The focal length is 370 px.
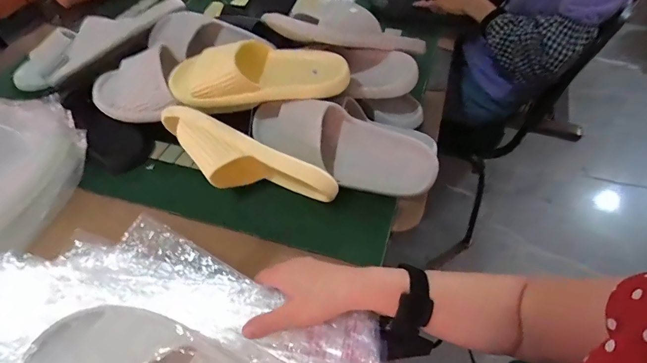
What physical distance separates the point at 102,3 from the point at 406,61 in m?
0.985

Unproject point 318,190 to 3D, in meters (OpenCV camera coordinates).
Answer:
(-0.007, 0.012, 0.505)

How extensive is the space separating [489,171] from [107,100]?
1.365 metres

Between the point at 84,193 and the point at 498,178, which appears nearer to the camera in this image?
the point at 84,193

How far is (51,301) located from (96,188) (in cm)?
24.8

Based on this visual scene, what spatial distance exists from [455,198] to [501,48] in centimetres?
80.4

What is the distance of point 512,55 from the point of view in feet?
2.859

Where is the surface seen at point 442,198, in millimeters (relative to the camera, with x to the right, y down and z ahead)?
(503, 72, 1587)

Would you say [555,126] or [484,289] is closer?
[484,289]

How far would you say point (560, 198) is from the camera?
1.614 m

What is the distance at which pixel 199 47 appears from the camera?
2.305ft

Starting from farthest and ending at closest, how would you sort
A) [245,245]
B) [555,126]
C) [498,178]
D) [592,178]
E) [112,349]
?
[555,126] > [592,178] > [498,178] > [245,245] > [112,349]

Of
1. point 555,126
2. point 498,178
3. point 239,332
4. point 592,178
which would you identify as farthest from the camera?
point 555,126

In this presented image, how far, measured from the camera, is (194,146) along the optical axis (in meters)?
0.509

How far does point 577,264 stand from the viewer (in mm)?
1392

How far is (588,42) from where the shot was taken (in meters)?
0.768

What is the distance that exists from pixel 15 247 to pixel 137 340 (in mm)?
333

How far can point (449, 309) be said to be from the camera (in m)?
0.415

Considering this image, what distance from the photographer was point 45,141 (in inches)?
23.72

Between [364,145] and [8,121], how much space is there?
23.39 inches

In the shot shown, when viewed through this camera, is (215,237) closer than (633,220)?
Yes

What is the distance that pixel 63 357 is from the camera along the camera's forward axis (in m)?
0.353

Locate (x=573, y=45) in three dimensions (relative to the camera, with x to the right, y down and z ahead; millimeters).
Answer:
(512, -280, 767)
